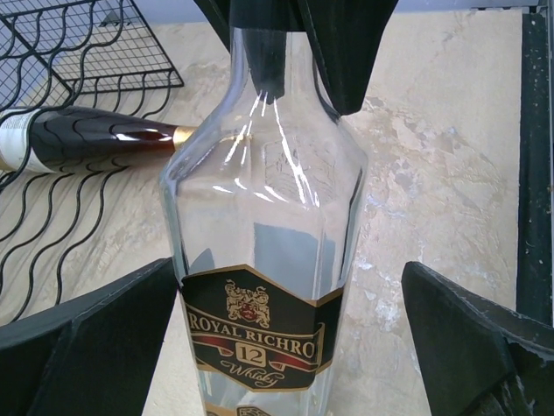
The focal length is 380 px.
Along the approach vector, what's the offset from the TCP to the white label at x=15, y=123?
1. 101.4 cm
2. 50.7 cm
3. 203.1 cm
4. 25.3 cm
4
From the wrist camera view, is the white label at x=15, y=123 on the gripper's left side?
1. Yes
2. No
1
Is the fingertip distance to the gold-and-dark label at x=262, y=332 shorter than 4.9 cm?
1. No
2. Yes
2
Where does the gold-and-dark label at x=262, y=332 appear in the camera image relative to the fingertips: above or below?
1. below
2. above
1
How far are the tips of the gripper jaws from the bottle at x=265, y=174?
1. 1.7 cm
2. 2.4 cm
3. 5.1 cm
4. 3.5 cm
3
